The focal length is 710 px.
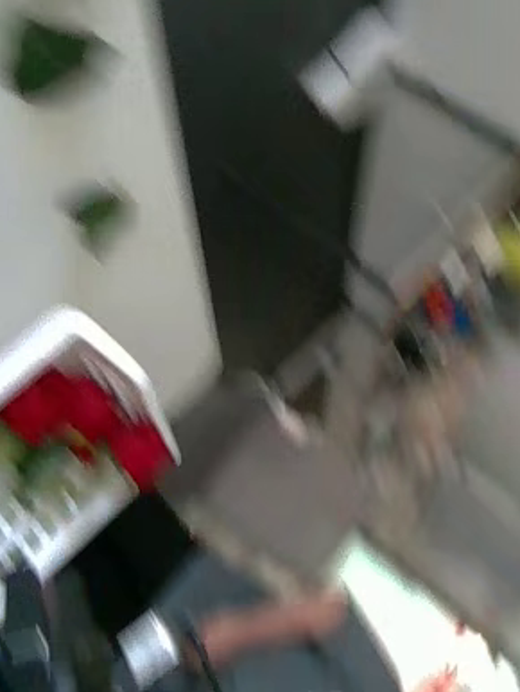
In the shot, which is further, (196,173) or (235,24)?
(196,173)

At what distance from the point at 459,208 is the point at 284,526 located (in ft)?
4.439

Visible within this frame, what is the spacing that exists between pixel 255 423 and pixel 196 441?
13.95 inches

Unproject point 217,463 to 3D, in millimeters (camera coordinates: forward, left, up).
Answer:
(2422, 140, -397)

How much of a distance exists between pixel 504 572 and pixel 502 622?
0.646 metres

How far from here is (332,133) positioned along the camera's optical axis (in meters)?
2.592

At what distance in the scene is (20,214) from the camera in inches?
25.46

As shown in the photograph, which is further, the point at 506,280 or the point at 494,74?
the point at 506,280

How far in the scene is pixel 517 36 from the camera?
1.967 metres

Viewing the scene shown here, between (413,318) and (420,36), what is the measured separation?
933 mm

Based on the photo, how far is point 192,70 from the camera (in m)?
1.837

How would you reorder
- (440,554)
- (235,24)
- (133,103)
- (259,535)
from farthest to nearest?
1. (440,554)
2. (259,535)
3. (235,24)
4. (133,103)

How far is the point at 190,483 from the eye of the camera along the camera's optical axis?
7.668 ft

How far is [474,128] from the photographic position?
2.338 metres

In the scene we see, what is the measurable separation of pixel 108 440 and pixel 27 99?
44.8cm

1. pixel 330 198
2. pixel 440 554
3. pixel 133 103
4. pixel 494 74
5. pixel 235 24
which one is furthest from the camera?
pixel 440 554

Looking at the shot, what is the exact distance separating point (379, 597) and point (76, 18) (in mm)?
4738

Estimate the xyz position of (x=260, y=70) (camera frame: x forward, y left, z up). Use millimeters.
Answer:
(2040, -3, 812)

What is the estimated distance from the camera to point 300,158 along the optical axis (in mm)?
2530

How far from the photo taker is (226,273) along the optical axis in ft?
8.723

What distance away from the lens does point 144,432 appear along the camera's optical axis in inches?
35.34

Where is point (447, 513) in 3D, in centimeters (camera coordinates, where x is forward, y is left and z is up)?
(416.2, -111.7, -99.8)

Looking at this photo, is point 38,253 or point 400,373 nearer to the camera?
point 38,253
